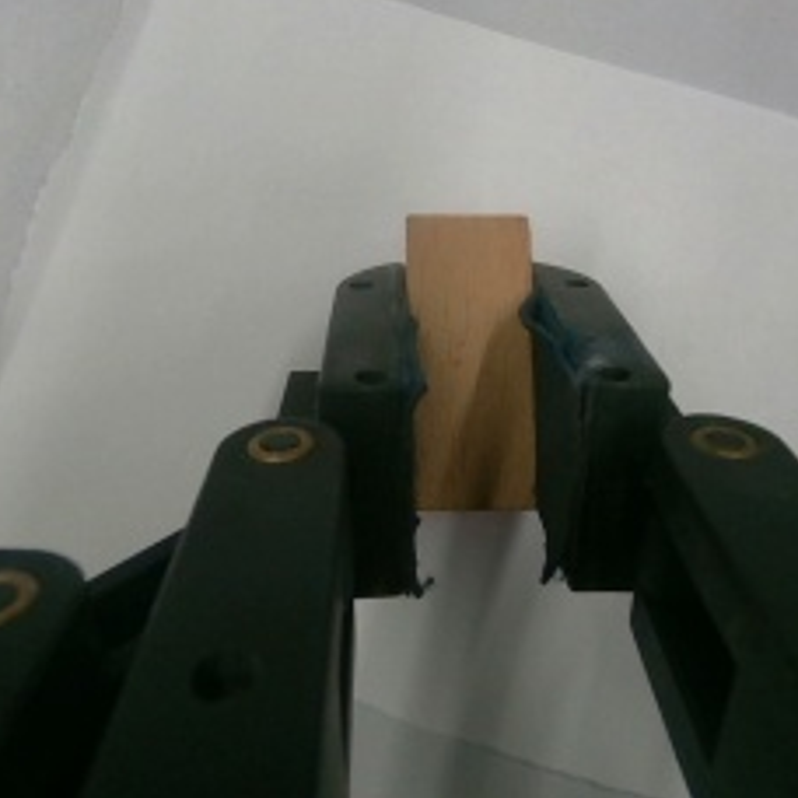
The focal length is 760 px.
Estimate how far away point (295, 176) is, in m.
0.115
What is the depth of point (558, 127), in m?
0.117
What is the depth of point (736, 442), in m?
0.077
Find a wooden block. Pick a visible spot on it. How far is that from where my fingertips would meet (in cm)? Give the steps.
Where the fingertips would meet: at (457, 349), depth ≈ 10.8 cm
Wooden block: at (467, 250), depth ≈ 9.4 cm
Ahead = object depth − fingertip depth = 9.4 − 10.8 = -1.4 cm
Right of the fingertips ≈ 0.1 cm
Down from the fingertips ≈ -1.2 cm
Straight-line distance = √(ahead² + right² + down²) = √((-1.4)² + 0.1² + (-1.2)²) = 1.8 cm
